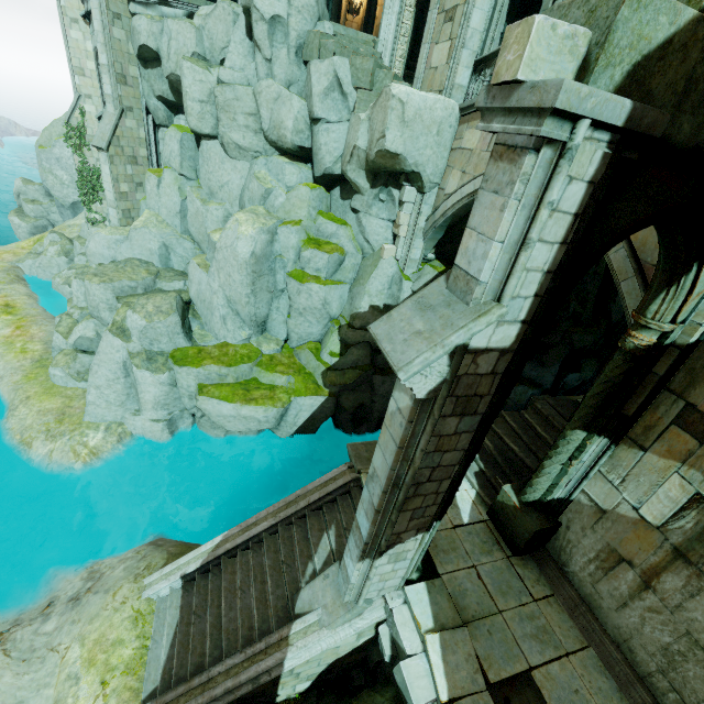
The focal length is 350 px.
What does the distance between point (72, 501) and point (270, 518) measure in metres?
8.28

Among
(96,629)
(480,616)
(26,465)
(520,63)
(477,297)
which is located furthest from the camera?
(26,465)

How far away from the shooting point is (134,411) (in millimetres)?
14039

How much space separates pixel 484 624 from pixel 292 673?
3.65 m

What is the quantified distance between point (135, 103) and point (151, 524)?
1862 centimetres

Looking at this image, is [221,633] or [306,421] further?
[306,421]

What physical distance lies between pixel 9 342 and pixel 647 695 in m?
24.6

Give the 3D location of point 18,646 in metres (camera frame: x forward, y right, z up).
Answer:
(8.17, -7.75, -6.83)

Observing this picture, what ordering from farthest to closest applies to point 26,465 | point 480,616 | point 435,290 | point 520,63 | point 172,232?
point 172,232, point 26,465, point 480,616, point 435,290, point 520,63

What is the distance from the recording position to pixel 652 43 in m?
2.50

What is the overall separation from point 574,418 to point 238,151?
1580 cm

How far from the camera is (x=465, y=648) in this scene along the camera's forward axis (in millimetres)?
5621

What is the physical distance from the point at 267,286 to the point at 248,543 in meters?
9.82

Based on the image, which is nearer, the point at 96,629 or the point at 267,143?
the point at 96,629

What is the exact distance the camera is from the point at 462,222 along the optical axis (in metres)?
12.6

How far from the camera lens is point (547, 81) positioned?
94.3 inches

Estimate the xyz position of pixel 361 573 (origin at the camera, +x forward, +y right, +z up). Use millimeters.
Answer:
(5797, 154, -3650)

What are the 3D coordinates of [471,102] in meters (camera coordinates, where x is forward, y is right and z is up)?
(10.34, 3.50, 7.32)

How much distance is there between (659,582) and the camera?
5332 millimetres

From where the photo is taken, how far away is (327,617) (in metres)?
6.42

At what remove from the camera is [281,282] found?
14945 millimetres

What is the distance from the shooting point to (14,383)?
14992mm

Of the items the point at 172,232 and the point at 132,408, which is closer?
the point at 132,408
